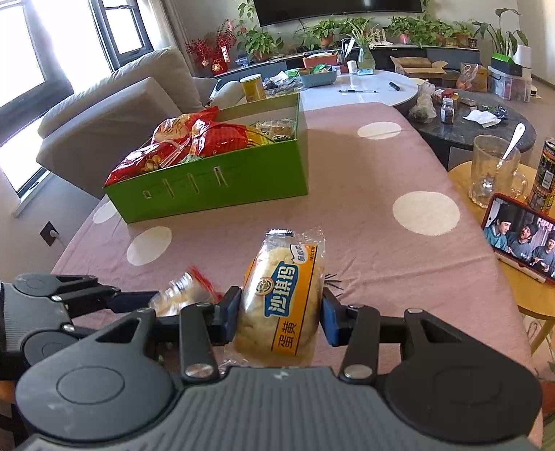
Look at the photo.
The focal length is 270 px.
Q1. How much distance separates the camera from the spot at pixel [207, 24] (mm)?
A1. 2004 mm

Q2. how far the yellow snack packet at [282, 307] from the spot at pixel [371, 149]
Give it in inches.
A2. 11.7 in

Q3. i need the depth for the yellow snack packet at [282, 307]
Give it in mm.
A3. 112 mm

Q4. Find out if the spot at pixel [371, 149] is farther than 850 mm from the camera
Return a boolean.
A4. false

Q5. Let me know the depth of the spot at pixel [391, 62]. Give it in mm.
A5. 1955 mm

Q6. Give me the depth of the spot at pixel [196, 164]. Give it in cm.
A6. 28.6 cm

